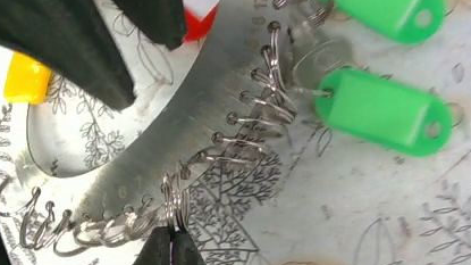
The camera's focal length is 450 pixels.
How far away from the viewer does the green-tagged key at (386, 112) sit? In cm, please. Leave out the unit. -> 15.2
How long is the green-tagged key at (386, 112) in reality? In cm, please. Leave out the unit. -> 4.7
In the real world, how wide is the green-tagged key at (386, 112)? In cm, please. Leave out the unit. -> 2.1
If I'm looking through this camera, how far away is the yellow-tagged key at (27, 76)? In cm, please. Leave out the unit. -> 17.0
